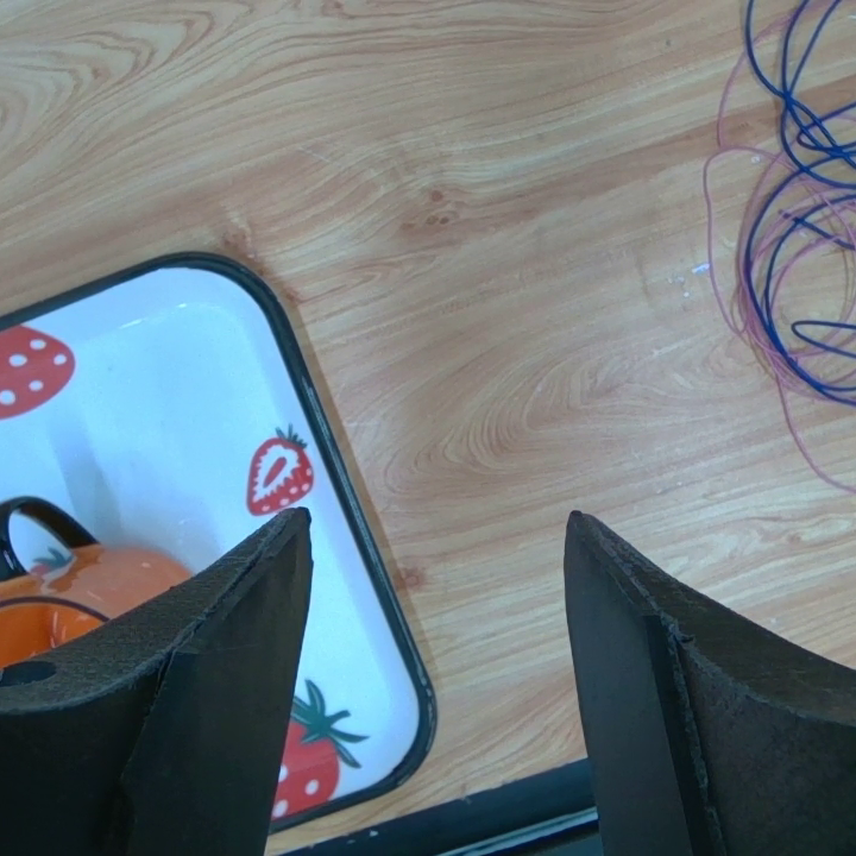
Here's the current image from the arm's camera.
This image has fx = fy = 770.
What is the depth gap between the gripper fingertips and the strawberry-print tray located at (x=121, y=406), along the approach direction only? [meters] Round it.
0.15 meters
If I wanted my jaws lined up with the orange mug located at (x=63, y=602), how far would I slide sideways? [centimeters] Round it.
Left: 14 centimeters
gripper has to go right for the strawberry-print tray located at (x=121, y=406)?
No
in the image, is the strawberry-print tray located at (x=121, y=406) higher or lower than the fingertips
Higher
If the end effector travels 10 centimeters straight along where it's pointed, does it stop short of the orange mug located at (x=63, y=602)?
No
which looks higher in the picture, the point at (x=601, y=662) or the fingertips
The fingertips
